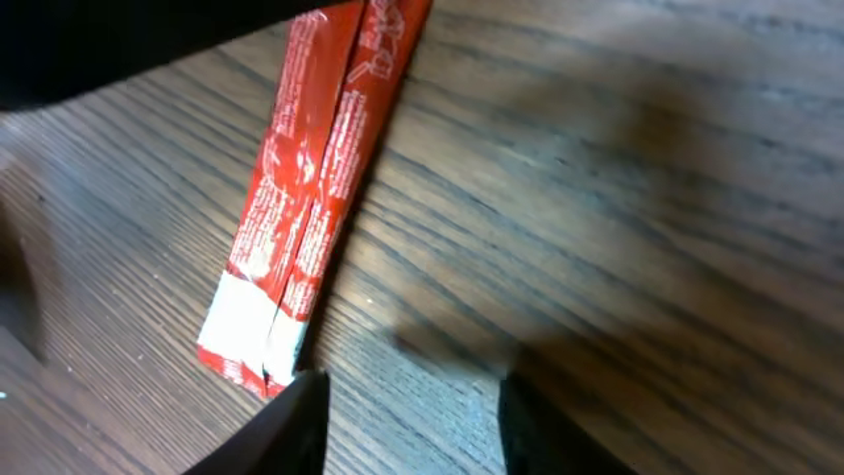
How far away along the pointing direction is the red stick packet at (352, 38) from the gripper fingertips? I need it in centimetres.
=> about 3.0 cm
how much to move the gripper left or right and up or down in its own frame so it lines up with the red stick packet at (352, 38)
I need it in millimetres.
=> left by 14 mm, up by 72 mm
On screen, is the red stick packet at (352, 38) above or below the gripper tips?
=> above
